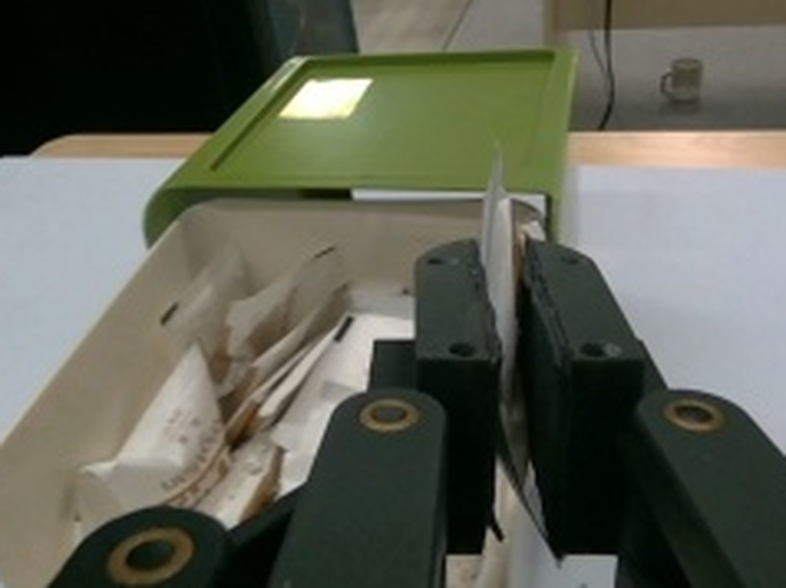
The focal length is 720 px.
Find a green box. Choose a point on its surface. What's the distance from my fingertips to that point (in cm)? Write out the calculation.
Where the fingertips would meet: pixel (498, 299), depth ~ 11.2 cm
Green box: pixel (361, 120), depth ~ 28.2 cm
Ahead = object depth - fingertip depth = 28.2 - 11.2 = 17.0 cm
Right of the fingertips ~ -4.0 cm
Down from the fingertips ~ -6.0 cm
Total distance = sqrt(ahead**2 + right**2 + down**2) = sqrt(17.0**2 + (-4.0)**2 + (-6.0)**2) = 18.5 cm
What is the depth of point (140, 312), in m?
0.235
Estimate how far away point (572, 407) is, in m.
0.076
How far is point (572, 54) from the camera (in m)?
0.305
